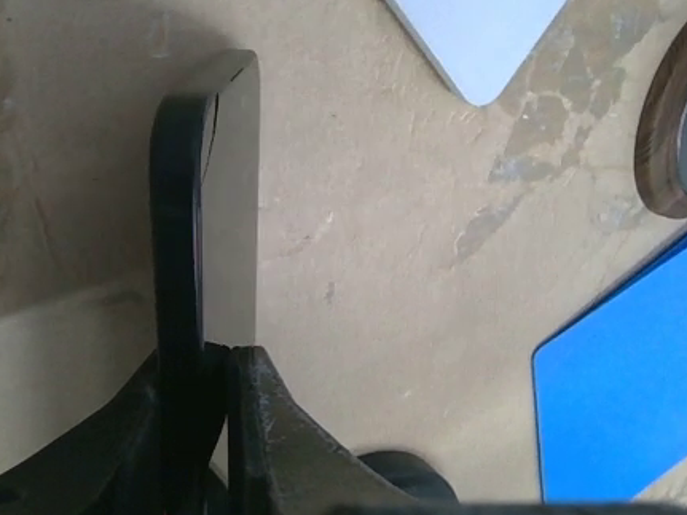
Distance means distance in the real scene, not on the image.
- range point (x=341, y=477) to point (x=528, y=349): 221mm
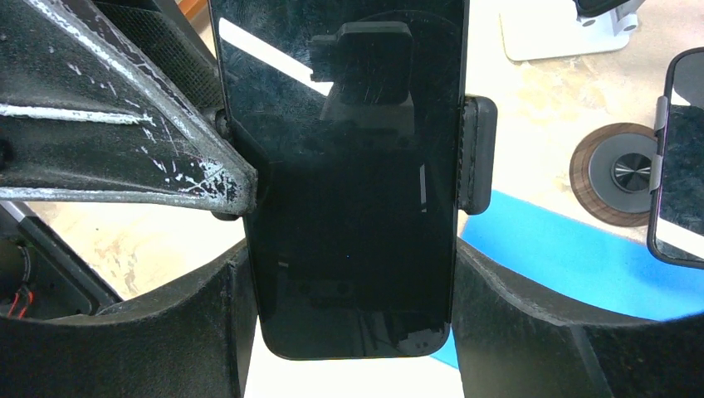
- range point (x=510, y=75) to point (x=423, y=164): 285mm
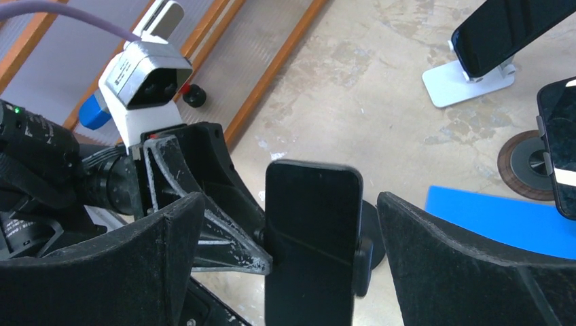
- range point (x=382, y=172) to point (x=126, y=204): 340mm
